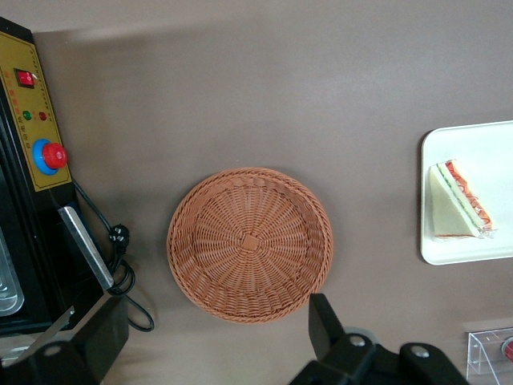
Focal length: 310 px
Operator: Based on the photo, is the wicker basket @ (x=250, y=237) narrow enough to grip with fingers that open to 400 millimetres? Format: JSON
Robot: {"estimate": true}
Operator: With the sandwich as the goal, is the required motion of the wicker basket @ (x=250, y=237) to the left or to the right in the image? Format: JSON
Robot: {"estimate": "right"}
